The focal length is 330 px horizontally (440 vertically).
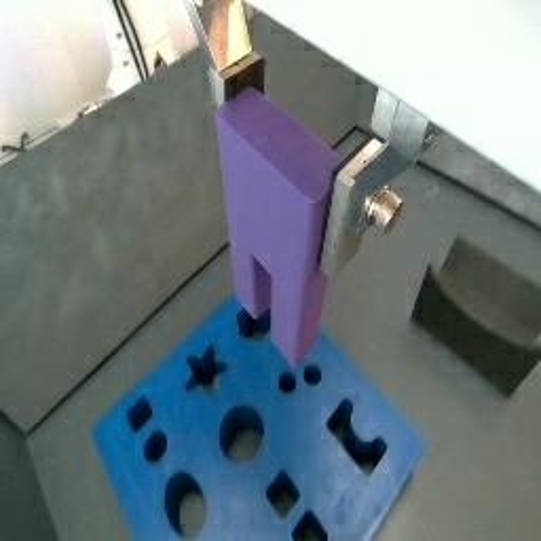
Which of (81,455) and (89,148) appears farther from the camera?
(89,148)

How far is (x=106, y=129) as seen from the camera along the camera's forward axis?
0.42m

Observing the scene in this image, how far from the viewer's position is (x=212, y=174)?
0.49 metres

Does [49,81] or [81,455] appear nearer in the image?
[81,455]

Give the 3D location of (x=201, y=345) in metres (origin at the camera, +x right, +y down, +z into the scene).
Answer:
(-0.069, 0.060, 0.366)

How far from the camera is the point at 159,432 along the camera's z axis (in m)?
0.32

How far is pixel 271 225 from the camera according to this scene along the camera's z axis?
0.470ft

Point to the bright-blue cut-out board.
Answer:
(265, 434)

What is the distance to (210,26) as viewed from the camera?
0.415 feet

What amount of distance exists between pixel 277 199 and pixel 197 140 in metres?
0.39

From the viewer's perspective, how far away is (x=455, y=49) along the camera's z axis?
0.200 feet

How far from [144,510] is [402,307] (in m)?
0.34

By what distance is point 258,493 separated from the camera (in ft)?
0.94

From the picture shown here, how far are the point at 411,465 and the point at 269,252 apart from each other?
22.7 cm

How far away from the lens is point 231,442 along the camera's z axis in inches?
14.00

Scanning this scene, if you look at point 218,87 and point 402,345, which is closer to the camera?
point 218,87

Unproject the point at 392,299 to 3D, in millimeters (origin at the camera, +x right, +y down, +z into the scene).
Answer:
(170, 26, 439)

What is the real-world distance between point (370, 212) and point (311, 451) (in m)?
0.23
